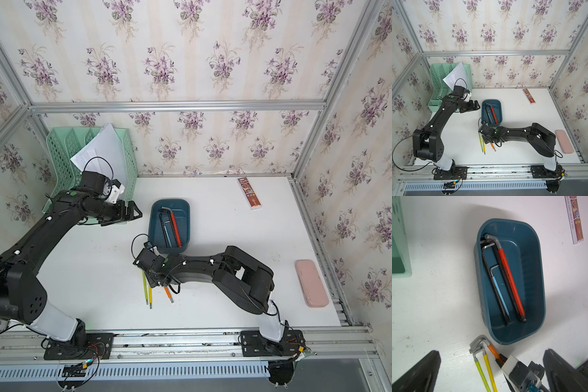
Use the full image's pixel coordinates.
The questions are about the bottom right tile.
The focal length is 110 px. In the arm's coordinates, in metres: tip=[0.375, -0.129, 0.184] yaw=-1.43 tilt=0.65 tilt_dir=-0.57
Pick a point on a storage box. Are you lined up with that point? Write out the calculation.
Storage box: at (539, 272)
Where the gripper would land, going straight down: (458, 316)
Error right in the image ≈ 0.195 m
Error up in the image ≈ 0.101 m
Image right, in the arm's axes = (cos(yaw), sin(yaw)) = (cos(-1.43), sin(-1.43)) = (0.140, -0.990)
Image up, in the arm's axes = (-sin(yaw), cos(yaw)) = (0.990, 0.140)
Move = error right × image right + error up × image up = 0.195 × (0.140, -0.990) + 0.101 × (0.990, 0.140) = (0.127, -0.179) m
Target = tip + move = (0.375, -0.129) + (0.127, -0.179) = (0.502, -0.308) m
Length of the move = √(0.127² + (-0.179)²) = 0.219 m
Lined up (within 0.02 m)? 0.219 ≥ 0.02, so no
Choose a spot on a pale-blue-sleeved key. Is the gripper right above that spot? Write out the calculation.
Pale-blue-sleeved key: at (499, 292)
Where the gripper would land, going straight down: (458, 316)
Error right in the image ≈ 0.104 m
Error up in the image ≈ 0.052 m
Image right, in the arm's axes = (cos(yaw), sin(yaw)) = (cos(-1.43), sin(-1.43)) = (0.140, -0.990)
Image up, in the arm's axes = (-sin(yaw), cos(yaw)) = (0.990, 0.140)
Move = error right × image right + error up × image up = 0.104 × (0.140, -0.990) + 0.052 × (0.990, 0.140) = (0.066, -0.096) m
Target = tip + move = (0.375, -0.129) + (0.066, -0.096) = (0.441, -0.225) m
Length of the move = √(0.066² + (-0.096)²) = 0.116 m
Lined up (within 0.02 m)? 0.116 ≥ 0.02, so no
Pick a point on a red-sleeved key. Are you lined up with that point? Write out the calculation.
Red-sleeved key: at (511, 281)
Where the gripper would land, going straight down: (458, 316)
Error right in the image ≈ 0.133 m
Error up in the image ≈ 0.081 m
Image right, in the arm's axes = (cos(yaw), sin(yaw)) = (cos(-1.43), sin(-1.43)) = (0.140, -0.990)
Image up, in the arm's axes = (-sin(yaw), cos(yaw)) = (0.990, 0.140)
Move = error right × image right + error up × image up = 0.133 × (0.140, -0.990) + 0.081 × (0.990, 0.140) = (0.099, -0.120) m
Target = tip + move = (0.375, -0.129) + (0.099, -0.120) = (0.474, -0.249) m
Length of the move = √(0.099² + (-0.120)²) = 0.156 m
Lined up (within 0.02 m)? 0.156 ≥ 0.02, so no
